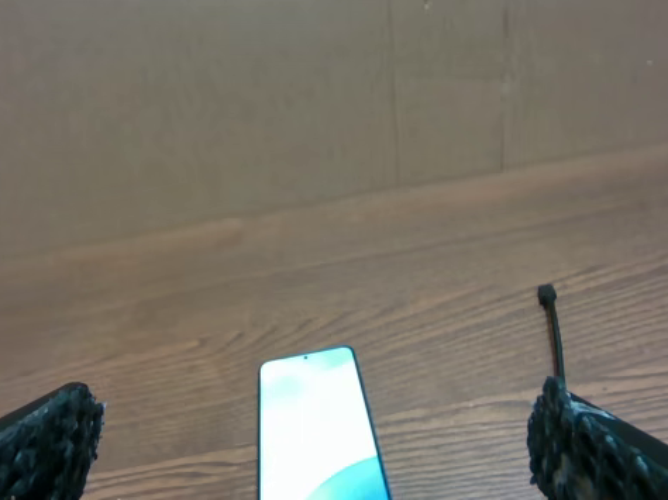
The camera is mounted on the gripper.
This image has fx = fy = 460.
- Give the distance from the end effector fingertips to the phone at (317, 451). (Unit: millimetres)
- Roughly 207 mm.
